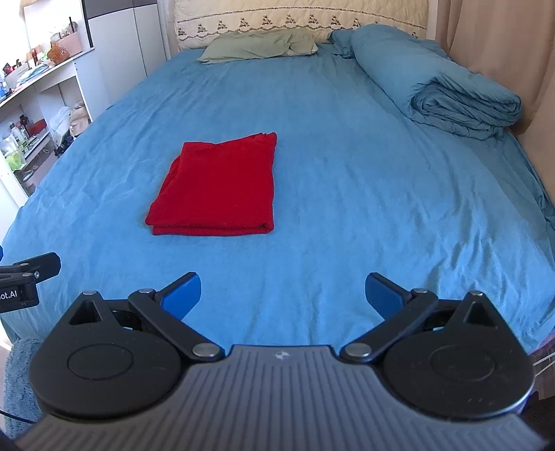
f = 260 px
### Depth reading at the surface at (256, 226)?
Somewhere near 16.9in.

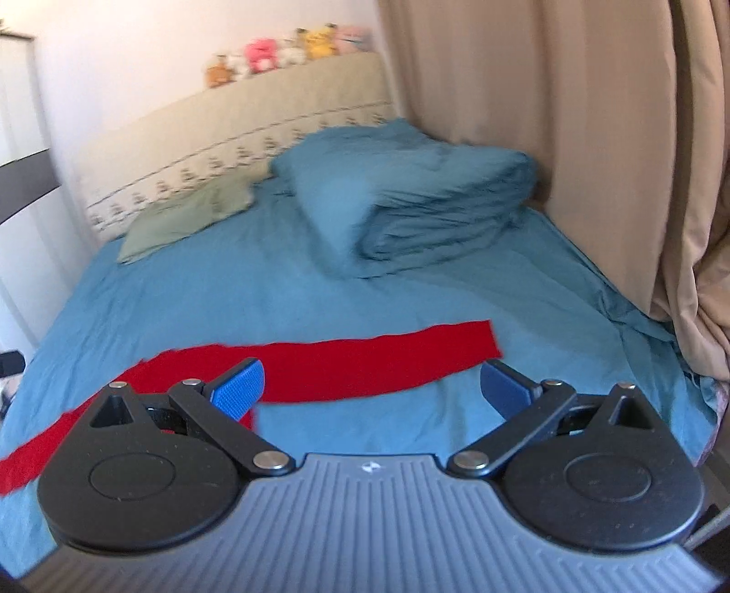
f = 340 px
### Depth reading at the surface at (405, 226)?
Somewhere near 25.9in.

